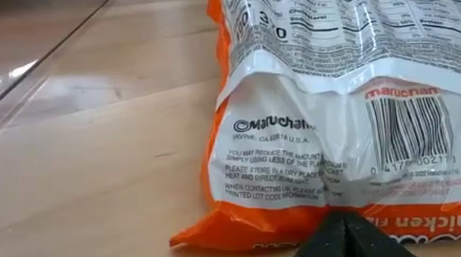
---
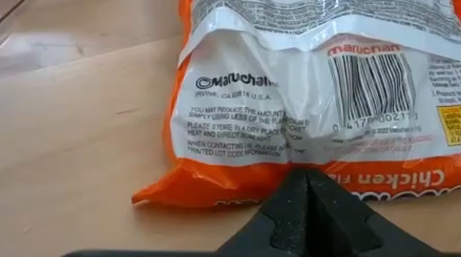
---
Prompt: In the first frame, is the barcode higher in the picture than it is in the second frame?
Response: No.

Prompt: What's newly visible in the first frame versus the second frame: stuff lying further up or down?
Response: Up.

